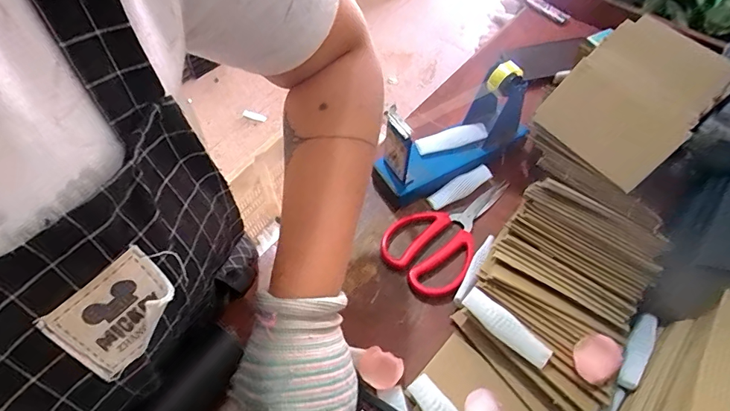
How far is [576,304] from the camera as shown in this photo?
1.355 feet

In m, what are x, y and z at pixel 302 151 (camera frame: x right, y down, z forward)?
(-0.044, -0.038, 0.301)

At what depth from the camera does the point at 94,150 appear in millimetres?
167

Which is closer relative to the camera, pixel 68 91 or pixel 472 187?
pixel 68 91

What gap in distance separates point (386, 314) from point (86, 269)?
32.9 cm

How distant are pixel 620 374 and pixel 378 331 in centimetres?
23.1

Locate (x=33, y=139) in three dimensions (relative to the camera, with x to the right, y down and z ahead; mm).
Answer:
(-116, -23, 150)

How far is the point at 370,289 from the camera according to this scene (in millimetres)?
470

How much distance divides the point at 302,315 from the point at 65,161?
15.8cm

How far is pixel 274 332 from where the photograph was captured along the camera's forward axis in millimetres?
263

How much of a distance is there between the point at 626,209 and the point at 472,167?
0.563ft

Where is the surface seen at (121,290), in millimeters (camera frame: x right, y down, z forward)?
(-99, 34, 174)

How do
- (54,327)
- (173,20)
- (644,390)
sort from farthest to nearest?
(644,390)
(173,20)
(54,327)

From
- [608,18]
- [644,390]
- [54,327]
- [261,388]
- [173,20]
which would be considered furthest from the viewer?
[608,18]

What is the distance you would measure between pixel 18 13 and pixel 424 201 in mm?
428

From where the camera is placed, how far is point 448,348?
436 mm

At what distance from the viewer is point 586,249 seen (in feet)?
1.44

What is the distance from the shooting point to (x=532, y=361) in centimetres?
39.2

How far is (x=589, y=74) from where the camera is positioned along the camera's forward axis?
51.1 centimetres

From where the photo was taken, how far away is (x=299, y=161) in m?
0.30

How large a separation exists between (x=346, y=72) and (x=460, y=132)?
0.27 meters

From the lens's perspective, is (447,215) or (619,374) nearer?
(619,374)

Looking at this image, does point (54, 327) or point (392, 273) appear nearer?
point (54, 327)
